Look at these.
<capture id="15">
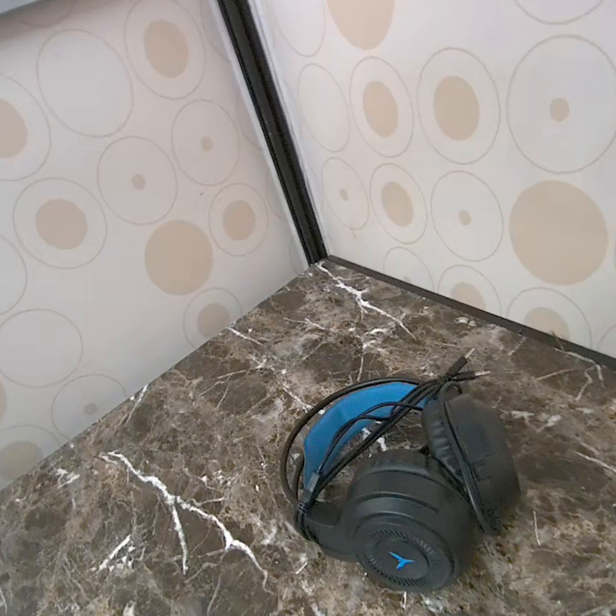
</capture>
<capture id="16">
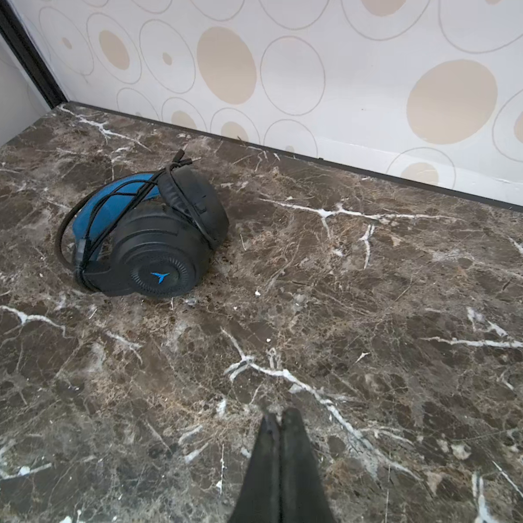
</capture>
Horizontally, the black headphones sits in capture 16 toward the left.
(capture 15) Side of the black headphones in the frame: right.
